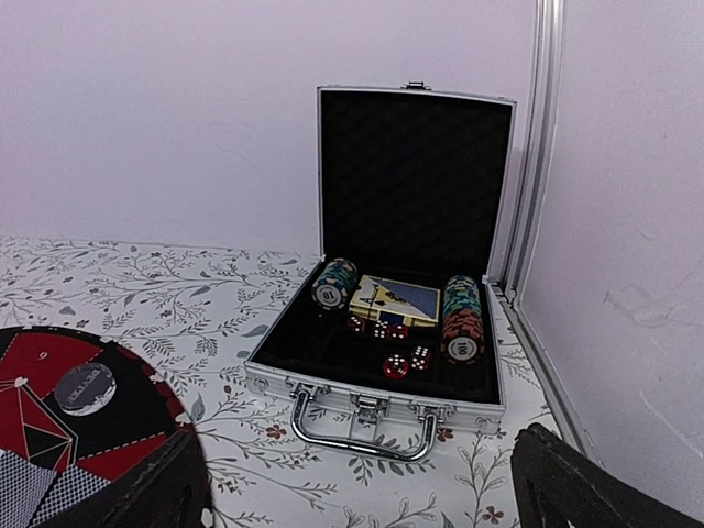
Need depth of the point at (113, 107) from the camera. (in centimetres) ~46.8 cm
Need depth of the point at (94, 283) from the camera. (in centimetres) ~43.5 cm
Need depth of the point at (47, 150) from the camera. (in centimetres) ~49.8 cm
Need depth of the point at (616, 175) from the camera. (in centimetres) ~28.8 cm
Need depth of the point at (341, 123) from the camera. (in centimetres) ~37.5 cm
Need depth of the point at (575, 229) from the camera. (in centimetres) ~37.0 cm
